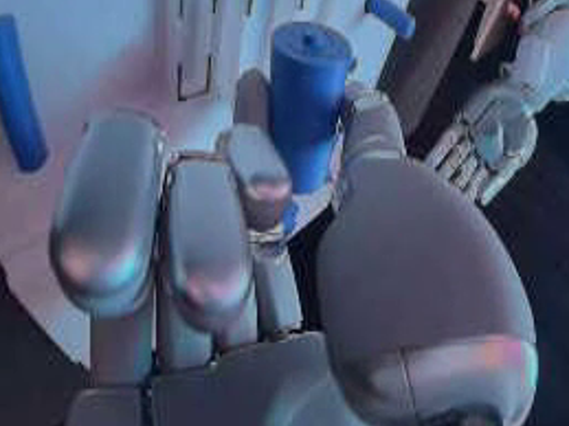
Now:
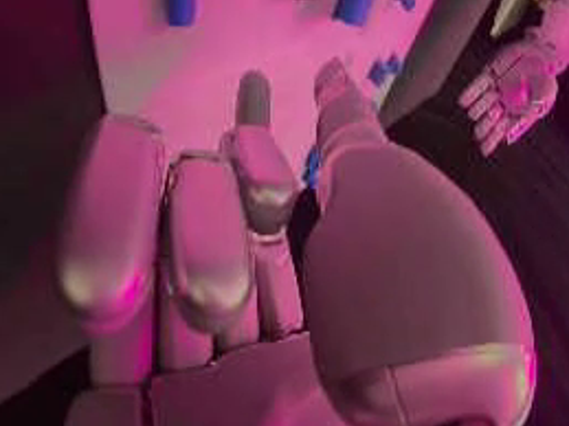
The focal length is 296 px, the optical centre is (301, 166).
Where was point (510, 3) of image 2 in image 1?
[489, 24]
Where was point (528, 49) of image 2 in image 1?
[502, 91]
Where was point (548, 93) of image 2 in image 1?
[527, 137]
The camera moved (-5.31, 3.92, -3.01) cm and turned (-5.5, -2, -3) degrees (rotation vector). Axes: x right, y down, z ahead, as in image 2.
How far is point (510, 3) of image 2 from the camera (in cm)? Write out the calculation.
In image 1: (489, 24)
Lens distortion: too large to triangulate
Depth ≈ 134.9 cm
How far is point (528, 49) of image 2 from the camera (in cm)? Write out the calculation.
In image 1: (502, 91)
Lens distortion: too large to triangulate
Depth ≈ 35.4 cm
